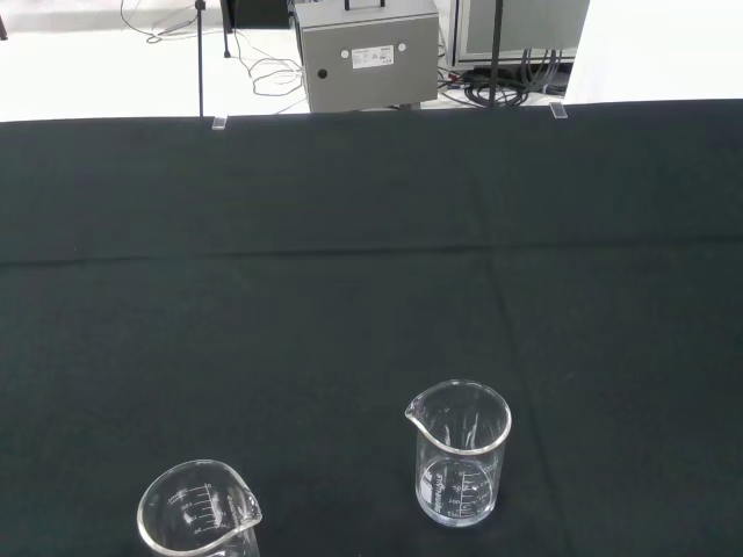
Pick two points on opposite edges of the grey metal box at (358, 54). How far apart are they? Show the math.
Real span: about 39.3 cm
Edge pixels: (302, 57), (436, 50)
Apparent span = sqrt((436 - 302)^2 + (57 - 50)^2) = 134 px
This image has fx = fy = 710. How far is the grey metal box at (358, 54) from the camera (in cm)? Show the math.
Distance from the camera = focal length * real span / apparent span = 710 * 39.3 / 134 = 208.2 cm
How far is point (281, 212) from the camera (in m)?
0.86
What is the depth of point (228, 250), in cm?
80.8
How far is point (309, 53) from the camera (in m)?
2.02
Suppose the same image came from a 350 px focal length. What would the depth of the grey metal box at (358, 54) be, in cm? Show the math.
Distance from the camera = focal length * real span / apparent span = 350 * 39.3 / 134 = 102.6 cm
